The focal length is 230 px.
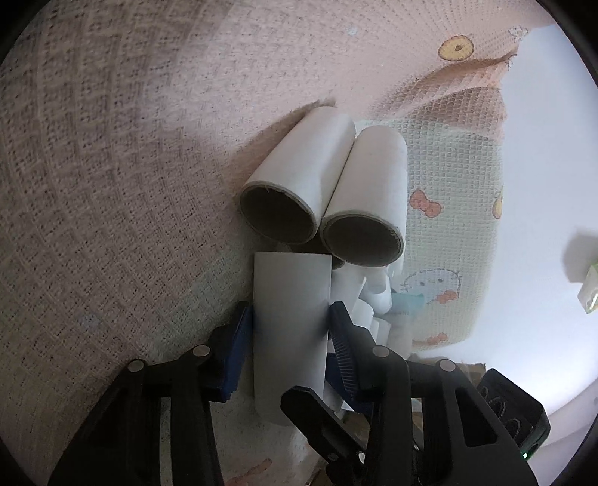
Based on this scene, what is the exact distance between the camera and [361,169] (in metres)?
0.128

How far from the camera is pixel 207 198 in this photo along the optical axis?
10.2 centimetres

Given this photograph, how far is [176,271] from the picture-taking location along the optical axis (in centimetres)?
8.9

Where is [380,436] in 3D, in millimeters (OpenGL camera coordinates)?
(23, -51, -44)

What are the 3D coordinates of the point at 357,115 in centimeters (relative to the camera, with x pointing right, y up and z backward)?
(7.2, 15.6, -23.0)

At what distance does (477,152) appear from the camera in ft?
0.777

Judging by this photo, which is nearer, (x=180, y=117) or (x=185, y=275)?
(x=180, y=117)

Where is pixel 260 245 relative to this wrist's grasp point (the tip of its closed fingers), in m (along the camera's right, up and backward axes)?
(-0.021, 0.037, -0.008)

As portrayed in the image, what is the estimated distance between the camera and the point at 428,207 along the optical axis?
0.326 metres

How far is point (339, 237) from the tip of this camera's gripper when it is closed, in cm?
4.9

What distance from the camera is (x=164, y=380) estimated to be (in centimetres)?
6.3

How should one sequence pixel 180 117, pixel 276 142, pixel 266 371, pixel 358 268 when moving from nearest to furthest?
pixel 180 117 → pixel 266 371 → pixel 276 142 → pixel 358 268

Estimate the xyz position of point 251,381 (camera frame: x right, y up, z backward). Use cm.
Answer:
(-2.8, -8.5, -12.7)

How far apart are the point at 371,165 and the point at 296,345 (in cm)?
11.4

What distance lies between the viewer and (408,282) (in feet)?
1.438

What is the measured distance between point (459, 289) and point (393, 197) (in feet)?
1.360

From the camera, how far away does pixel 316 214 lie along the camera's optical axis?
11.5 cm

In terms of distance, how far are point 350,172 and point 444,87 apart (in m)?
0.238

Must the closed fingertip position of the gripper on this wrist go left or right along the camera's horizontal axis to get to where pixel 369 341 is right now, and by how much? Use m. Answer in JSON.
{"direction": "right", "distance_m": 0.031}

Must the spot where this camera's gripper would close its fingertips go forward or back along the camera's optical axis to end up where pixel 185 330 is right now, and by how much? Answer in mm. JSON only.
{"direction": "back", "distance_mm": 38}

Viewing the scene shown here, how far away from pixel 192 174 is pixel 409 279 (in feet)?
1.492

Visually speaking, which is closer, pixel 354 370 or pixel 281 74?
pixel 354 370

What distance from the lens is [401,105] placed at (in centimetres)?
23.3

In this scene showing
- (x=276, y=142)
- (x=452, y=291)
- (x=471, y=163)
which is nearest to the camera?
(x=276, y=142)

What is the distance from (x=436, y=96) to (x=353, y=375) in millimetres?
327

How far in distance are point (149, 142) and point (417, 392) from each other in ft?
0.448

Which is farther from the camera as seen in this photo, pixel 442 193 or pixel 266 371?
pixel 442 193
